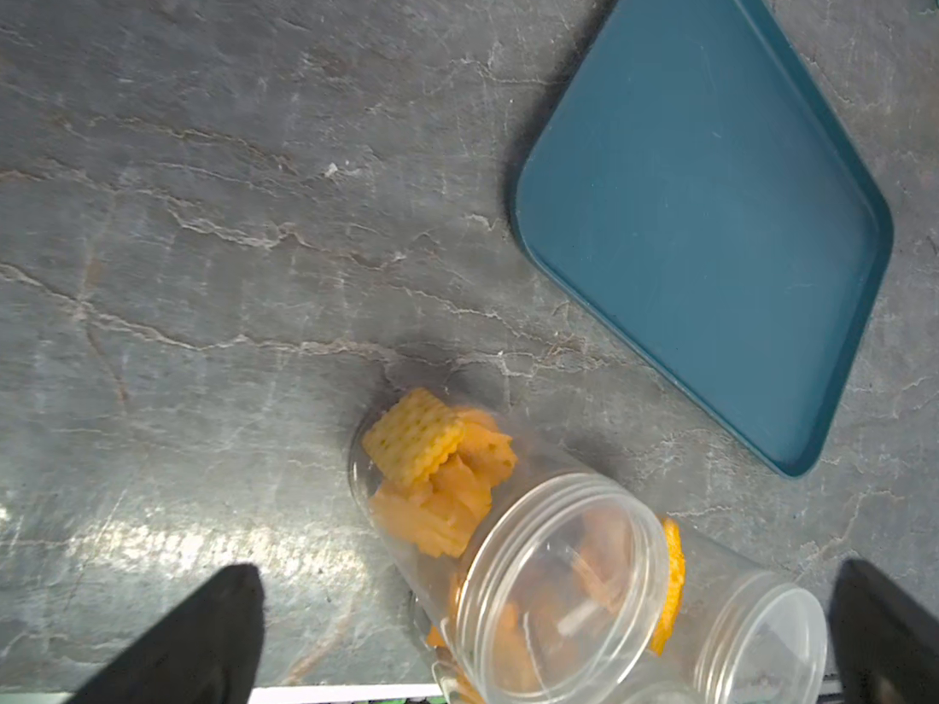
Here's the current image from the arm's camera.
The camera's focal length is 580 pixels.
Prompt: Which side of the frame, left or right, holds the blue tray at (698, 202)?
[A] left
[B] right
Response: B

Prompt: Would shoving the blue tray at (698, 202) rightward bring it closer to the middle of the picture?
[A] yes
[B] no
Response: B

